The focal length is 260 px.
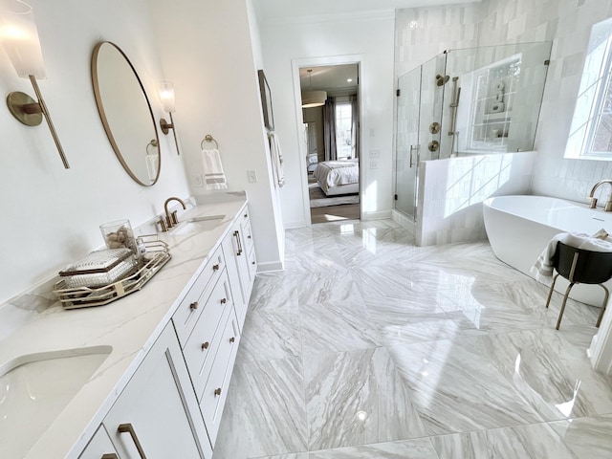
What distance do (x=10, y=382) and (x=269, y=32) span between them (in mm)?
4222

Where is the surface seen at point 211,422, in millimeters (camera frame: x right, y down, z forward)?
(-419, 858, 1158)

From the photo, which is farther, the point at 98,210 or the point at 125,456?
the point at 98,210

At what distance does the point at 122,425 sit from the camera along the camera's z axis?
635 millimetres

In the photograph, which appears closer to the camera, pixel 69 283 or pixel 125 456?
pixel 125 456

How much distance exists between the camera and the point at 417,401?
4.65 ft

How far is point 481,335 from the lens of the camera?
181 cm

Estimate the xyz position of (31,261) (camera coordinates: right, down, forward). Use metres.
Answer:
(-1.06, 0.12, 1.01)

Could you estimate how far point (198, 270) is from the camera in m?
1.19

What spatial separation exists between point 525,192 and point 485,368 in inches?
103

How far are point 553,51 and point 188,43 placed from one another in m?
3.67

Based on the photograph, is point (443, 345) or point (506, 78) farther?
point (506, 78)

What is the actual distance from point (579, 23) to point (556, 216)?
1.84 m

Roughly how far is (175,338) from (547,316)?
2489mm

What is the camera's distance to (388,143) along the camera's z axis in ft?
13.5

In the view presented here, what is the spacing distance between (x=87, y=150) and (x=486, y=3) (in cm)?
493

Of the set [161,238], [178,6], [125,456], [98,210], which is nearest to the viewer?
[125,456]

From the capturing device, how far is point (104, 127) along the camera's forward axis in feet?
4.95

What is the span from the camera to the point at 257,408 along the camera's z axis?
1.45m

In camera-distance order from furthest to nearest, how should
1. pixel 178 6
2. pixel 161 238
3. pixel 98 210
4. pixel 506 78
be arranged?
1. pixel 506 78
2. pixel 178 6
3. pixel 161 238
4. pixel 98 210

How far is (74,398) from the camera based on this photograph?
1.95ft

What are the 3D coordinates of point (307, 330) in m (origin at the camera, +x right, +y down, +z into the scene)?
(0.01, 0.78, 2.01)

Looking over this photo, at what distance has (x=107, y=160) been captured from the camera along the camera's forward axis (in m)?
1.51
